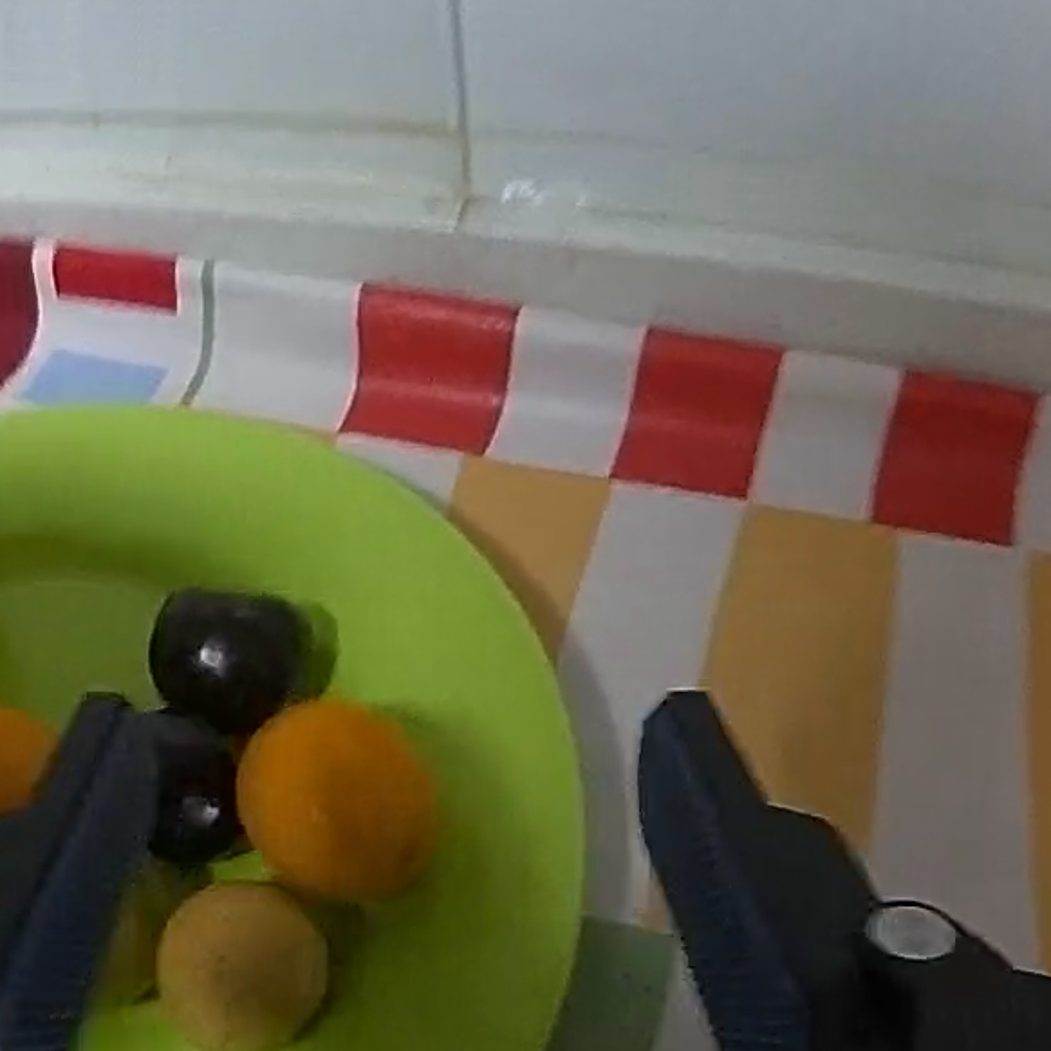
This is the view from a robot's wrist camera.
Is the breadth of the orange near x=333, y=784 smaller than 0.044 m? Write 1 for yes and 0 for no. 1
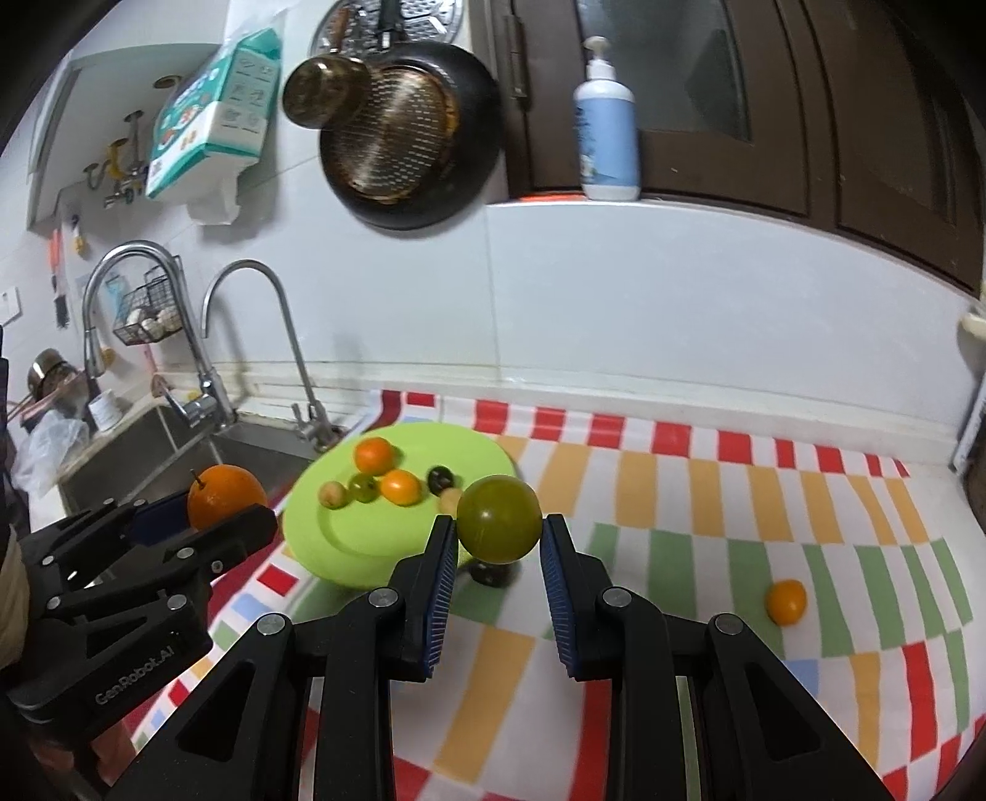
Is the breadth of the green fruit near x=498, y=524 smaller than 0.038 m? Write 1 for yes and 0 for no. 1
